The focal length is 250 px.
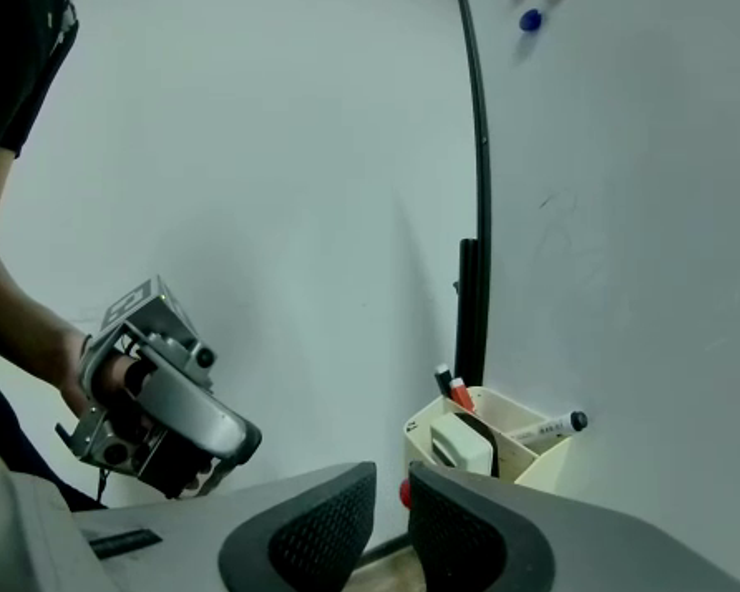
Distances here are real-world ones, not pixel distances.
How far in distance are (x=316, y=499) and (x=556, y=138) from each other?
28.9 cm

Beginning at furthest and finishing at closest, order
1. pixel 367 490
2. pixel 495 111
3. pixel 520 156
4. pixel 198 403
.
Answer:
pixel 495 111, pixel 520 156, pixel 198 403, pixel 367 490

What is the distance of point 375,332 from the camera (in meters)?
0.72

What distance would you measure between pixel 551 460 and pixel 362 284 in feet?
2.00

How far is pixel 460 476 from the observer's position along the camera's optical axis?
7.8 centimetres

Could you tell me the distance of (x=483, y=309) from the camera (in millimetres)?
250

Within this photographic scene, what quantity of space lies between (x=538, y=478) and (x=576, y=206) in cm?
20.8

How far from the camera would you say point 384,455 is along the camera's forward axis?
72.8 centimetres

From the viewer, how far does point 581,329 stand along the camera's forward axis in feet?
0.49

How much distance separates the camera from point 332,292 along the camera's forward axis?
66.7 centimetres

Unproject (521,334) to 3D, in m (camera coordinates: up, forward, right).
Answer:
(-0.032, 0.203, 0.139)

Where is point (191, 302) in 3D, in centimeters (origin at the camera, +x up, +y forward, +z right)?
(-0.4, 53.5, -41.9)

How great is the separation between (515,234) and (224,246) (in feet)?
1.96

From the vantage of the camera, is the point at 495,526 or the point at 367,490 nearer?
the point at 495,526

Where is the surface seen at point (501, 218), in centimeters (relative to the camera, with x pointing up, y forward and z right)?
(8.2, 23.2, 13.0)

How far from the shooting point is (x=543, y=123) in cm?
18.0

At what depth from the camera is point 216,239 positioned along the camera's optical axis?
0.56 meters

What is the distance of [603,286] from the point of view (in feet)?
0.45

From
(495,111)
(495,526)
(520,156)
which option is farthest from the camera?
(495,111)

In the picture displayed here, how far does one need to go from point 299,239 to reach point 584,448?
66.1cm

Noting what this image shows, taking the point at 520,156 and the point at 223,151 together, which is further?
the point at 223,151

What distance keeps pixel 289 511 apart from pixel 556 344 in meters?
0.21

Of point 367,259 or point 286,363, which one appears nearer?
point 286,363
